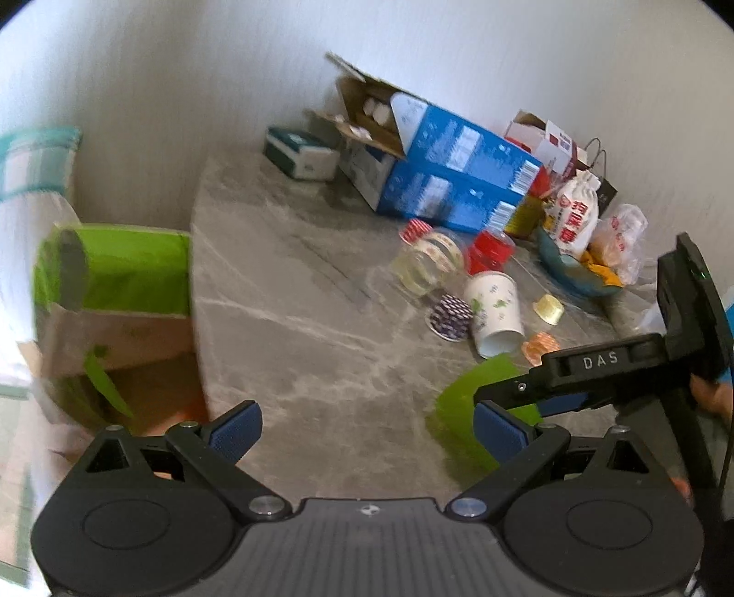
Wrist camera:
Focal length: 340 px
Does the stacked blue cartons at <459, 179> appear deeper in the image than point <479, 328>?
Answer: Yes.
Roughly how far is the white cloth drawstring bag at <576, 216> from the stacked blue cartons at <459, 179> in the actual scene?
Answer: 26.0 cm.
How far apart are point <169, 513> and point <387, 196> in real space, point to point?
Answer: 54.6 cm.
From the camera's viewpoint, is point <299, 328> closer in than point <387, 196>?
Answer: Yes.
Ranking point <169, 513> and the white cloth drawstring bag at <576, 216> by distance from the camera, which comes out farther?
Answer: The white cloth drawstring bag at <576, 216>.
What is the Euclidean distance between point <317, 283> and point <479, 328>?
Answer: 17.7 cm.
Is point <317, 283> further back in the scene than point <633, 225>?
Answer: No.
